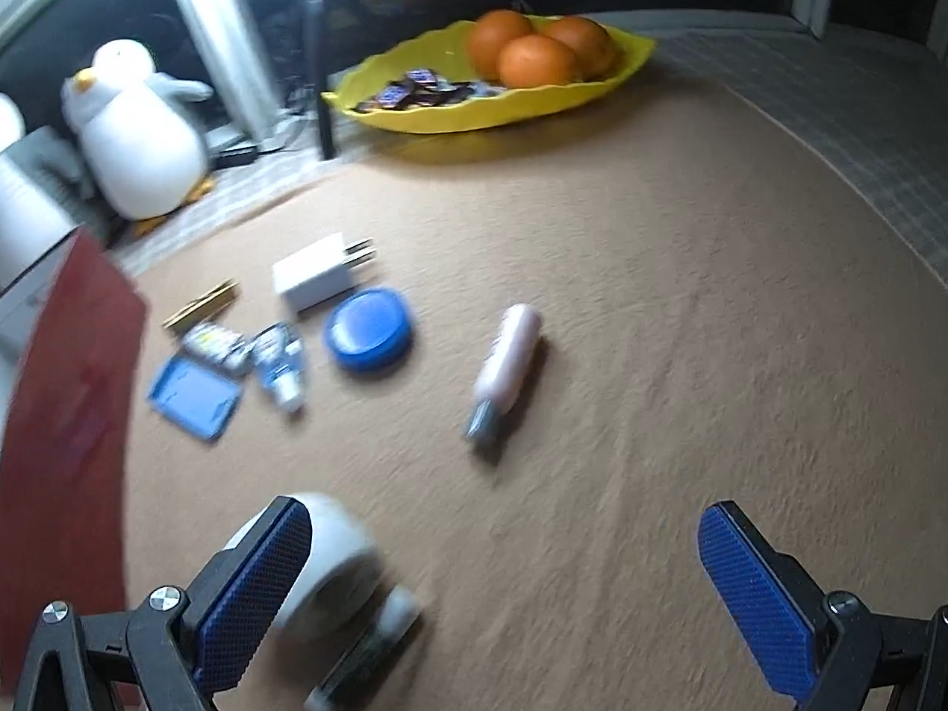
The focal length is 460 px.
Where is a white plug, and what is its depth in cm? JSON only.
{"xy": [316, 273], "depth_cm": 25.9}
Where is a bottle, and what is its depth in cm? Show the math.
Position in the image: (499, 384)
Opposite edges: (473, 444), (531, 305)
Size in pixels = √((531 − 473)² + (444 − 305)²) = 151 px
Actual size ≈ 7.5 cm
Depth = focal length × actual size / size in pixels = 460 × 7.5 / 151 = 22.8 cm
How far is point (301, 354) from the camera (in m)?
0.249
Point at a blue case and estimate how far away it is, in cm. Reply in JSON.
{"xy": [187, 394], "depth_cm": 24.7}
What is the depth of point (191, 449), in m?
0.231
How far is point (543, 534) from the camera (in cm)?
19.3
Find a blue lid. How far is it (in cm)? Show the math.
Position in the image: (370, 330)
Opposite edges: (330, 350), (407, 312)
Size in pixels = √((407 − 330)² + (350 − 312)²) = 86 px
Actual size ≈ 4.8 cm
Depth = focal length × actual size / size in pixels = 460 × 4.8 / 86 = 25.7 cm
